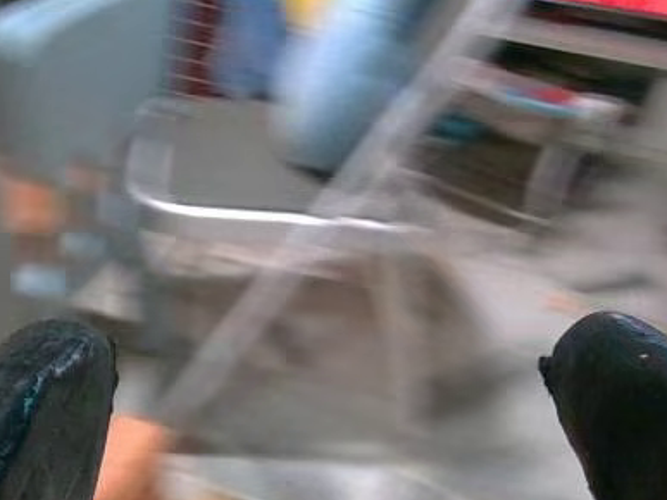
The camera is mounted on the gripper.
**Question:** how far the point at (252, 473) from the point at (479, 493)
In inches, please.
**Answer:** roughly 13.2 in

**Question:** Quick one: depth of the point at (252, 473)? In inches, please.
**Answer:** Somewhere near 39.5 in.

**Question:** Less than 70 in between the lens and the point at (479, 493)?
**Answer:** Yep

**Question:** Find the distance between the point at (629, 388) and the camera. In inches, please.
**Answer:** Around 3.3 in.

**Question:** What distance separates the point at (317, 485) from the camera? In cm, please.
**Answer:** Its depth is about 99.6 cm.

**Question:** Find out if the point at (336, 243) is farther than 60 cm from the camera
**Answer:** Yep

